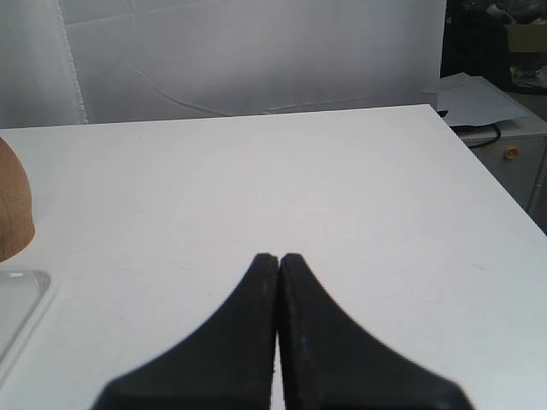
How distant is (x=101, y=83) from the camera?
2.627 ft

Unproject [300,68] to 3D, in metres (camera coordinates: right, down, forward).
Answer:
(0.050, -0.214, 0.759)

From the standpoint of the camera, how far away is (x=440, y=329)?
1.079 feet

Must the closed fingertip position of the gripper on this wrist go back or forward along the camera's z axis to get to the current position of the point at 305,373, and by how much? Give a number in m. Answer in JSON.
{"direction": "back", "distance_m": 0.060}

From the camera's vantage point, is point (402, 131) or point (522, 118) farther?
point (522, 118)

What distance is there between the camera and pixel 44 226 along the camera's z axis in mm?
470

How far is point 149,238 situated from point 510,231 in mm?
367

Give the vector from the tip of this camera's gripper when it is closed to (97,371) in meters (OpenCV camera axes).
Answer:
(-0.129, 0.100, 0.190)

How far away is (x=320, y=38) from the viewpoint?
2.394 ft

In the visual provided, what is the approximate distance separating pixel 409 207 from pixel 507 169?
0.50m

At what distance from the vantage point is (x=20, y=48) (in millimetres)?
751

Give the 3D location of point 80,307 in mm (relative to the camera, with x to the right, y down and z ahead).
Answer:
(-164, 102, 364)

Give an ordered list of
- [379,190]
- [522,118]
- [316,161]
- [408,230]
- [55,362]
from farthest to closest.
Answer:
[522,118] > [316,161] > [379,190] > [408,230] > [55,362]

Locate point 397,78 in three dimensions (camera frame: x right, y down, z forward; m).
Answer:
(0.222, -0.195, 0.752)

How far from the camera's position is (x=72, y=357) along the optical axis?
0.32 meters

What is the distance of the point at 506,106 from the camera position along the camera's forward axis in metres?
0.89

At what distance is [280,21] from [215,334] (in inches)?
28.32

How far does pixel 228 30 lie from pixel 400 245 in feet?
1.66

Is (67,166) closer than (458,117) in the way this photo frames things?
Yes

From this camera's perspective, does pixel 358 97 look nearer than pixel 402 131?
No

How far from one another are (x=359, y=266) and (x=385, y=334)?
77 millimetres

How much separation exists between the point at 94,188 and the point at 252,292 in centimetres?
49.6

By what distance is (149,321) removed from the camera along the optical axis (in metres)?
0.35

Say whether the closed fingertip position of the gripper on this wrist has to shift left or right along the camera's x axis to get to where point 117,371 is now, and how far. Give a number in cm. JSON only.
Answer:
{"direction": "left", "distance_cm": 11.4}

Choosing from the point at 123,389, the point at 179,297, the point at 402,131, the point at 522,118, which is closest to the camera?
the point at 123,389

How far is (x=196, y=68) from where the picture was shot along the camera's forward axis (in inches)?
30.57

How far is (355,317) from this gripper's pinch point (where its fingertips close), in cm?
24.1
